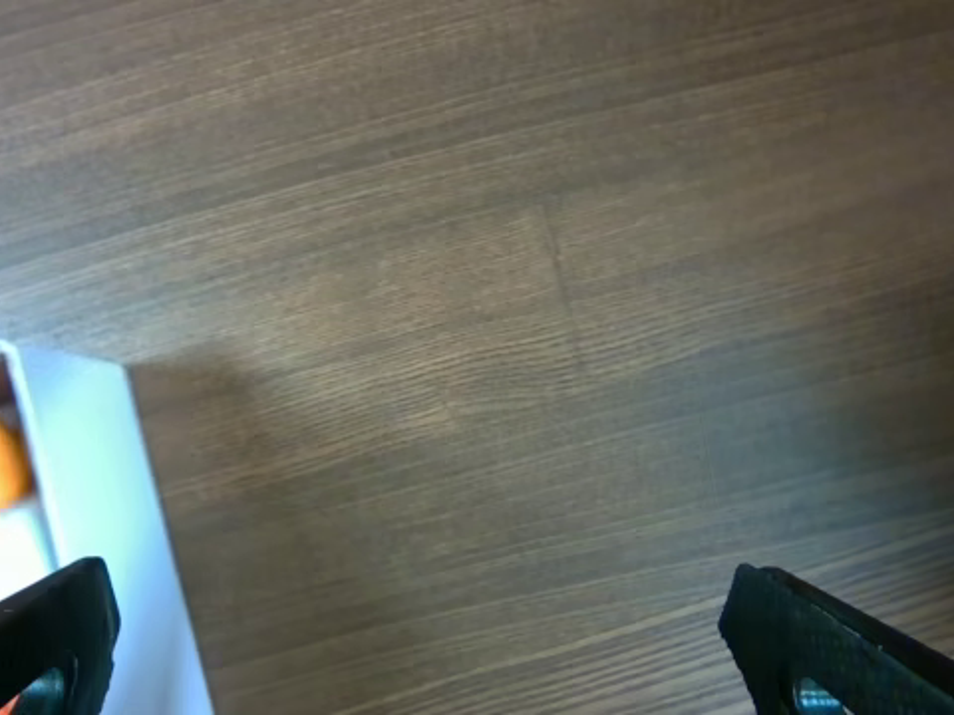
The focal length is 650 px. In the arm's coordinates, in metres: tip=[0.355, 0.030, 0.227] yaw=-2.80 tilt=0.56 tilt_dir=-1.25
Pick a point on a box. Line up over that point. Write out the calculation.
Box: pixel (80, 390)
Where the gripper would land: (435, 487)
Error right in the picture ≈ -0.159 m
Error up in the picture ≈ 0.045 m
Picture right, in the arm's axes = (cos(yaw), sin(yaw)) = (cos(-2.80), sin(-2.80)) = (-0.942, -0.335)
Picture up, in the arm's axes = (-sin(yaw), cos(yaw)) = (0.335, -0.942)
Move = error right · picture right + error up · picture up = -0.159 · (-0.942, -0.335) + 0.045 · (0.335, -0.942) = (0.165, 0.011) m
Goal = tip + move = (0.355, 0.030) + (0.165, 0.011) = (0.520, 0.041) m
Length of the move = √(0.165² + 0.011²) = 0.165 m
Lined up to begin with (within 0.02 m)? 0.165 ≥ 0.02, so no
